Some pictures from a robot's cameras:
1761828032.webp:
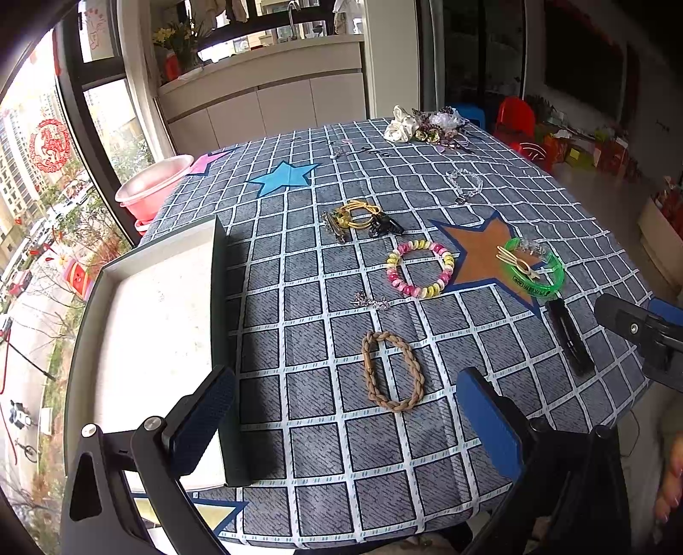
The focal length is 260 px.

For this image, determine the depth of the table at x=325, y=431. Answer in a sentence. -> The z-distance from the camera to the table at x=325, y=431 is 16.1 centimetres.
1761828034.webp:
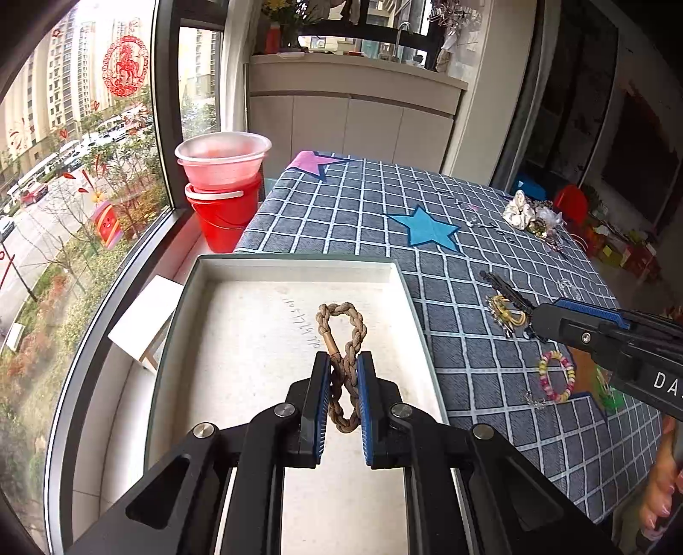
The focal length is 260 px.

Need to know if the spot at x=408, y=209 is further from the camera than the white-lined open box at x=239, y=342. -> Yes
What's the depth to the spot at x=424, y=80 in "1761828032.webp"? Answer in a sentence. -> Judging by eye, the spot at x=424, y=80 in "1761828032.webp" is 105.8 centimetres from the camera.
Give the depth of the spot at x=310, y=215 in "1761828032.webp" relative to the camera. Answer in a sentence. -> Relative to the camera, the spot at x=310, y=215 in "1761828032.webp" sits at a depth of 31.2 centimetres.
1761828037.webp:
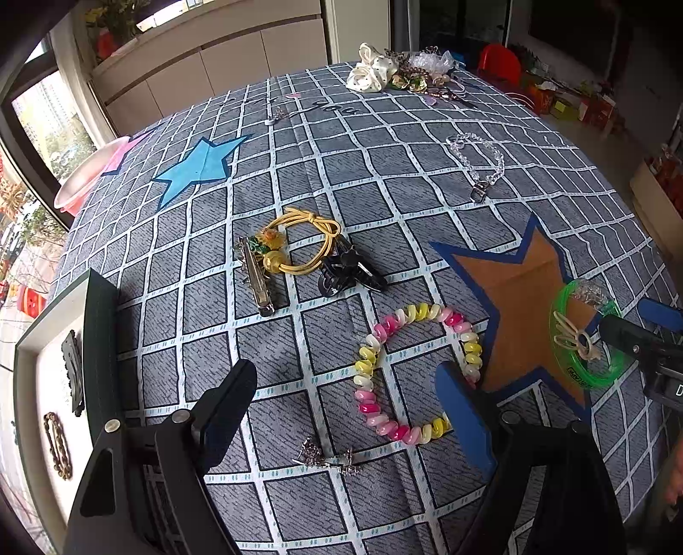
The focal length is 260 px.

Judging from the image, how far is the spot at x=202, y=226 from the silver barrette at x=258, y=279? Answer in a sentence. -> The spot at x=202, y=226 and the silver barrette at x=258, y=279 sit about 8.4 centimetres from each other.
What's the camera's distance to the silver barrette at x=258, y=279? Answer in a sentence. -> The distance between the lens and the silver barrette at x=258, y=279 is 14.7 centimetres.
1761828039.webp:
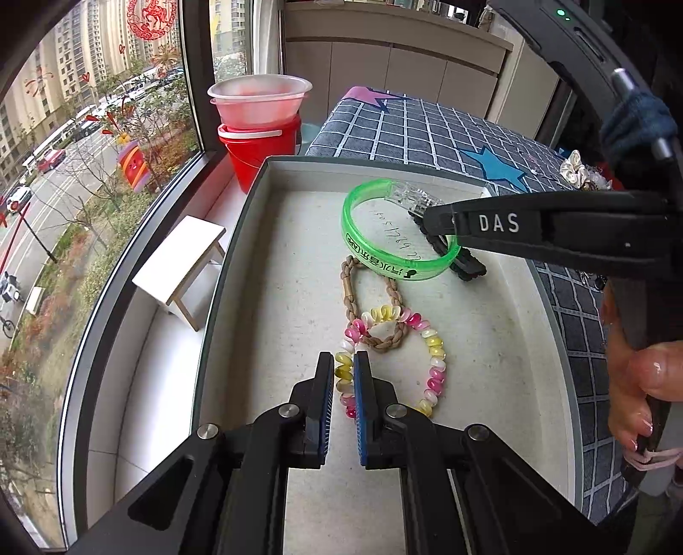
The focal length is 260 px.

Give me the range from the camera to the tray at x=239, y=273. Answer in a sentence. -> The distance between the lens and the tray at x=239, y=273 is 15.2 centimetres.
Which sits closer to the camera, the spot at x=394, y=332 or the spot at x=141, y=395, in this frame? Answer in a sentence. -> For the spot at x=394, y=332 versus the spot at x=141, y=395, closer to the camera is the spot at x=394, y=332.
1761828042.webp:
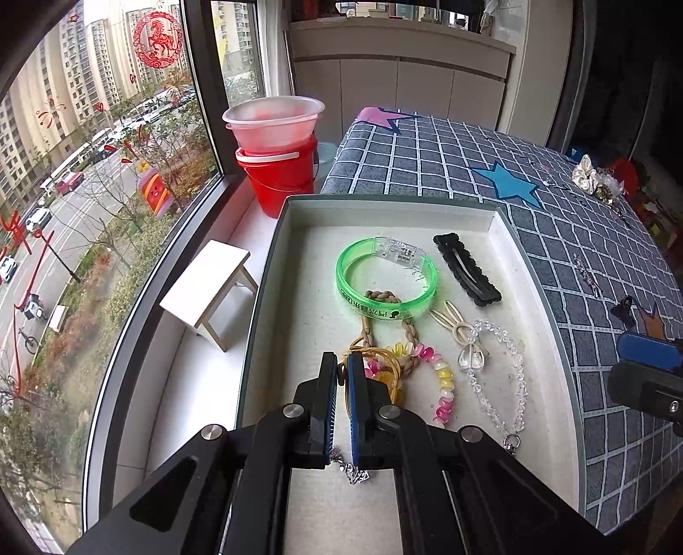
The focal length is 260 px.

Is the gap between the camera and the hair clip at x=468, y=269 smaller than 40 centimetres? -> Yes
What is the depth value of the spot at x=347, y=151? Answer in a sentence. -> From the lens, the spot at x=347, y=151 is about 34.3 centimetres away.
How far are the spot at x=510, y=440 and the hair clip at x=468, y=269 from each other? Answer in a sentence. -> The spot at x=510, y=440 and the hair clip at x=468, y=269 sit about 14.1 centimetres from each other.
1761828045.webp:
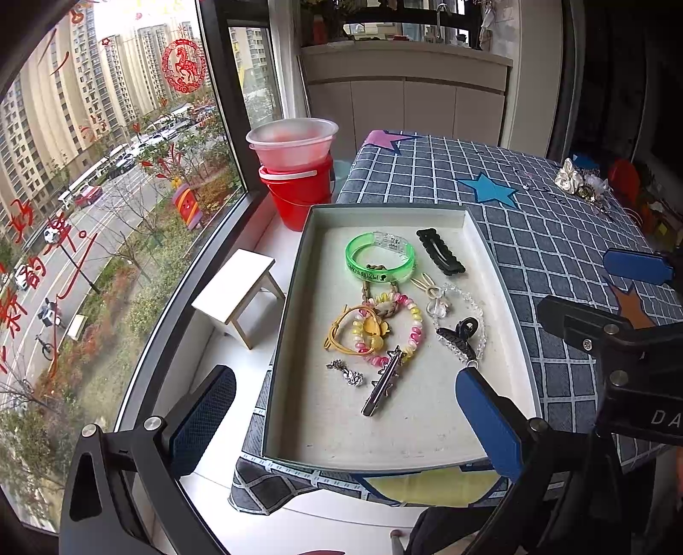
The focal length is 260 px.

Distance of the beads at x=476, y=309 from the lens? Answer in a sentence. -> The camera is separated from the beads at x=476, y=309 by 24.5 centimetres.
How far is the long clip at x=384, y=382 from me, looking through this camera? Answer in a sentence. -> The camera sees the long clip at x=384, y=382 at a depth of 19.9 centimetres.
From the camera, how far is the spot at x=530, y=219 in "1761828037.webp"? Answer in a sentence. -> The depth of the spot at x=530, y=219 in "1761828037.webp" is 16.5 centimetres.
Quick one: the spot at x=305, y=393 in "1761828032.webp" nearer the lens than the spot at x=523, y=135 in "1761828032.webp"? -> Yes
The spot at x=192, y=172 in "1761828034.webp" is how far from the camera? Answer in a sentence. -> The camera sees the spot at x=192, y=172 in "1761828034.webp" at a depth of 79.3 centimetres.
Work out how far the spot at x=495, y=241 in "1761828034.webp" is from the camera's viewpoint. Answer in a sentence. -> The distance from the camera to the spot at x=495, y=241 in "1761828034.webp" is 40.2 centimetres.
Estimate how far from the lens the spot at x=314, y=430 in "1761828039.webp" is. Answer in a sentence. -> The estimated depth of the spot at x=314, y=430 in "1761828039.webp" from the camera is 7.2 centimetres.
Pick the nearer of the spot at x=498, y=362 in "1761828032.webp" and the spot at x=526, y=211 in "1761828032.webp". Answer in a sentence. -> Of the spot at x=526, y=211 in "1761828032.webp" and the spot at x=498, y=362 in "1761828032.webp", the one nearer the lens is the spot at x=498, y=362 in "1761828032.webp".
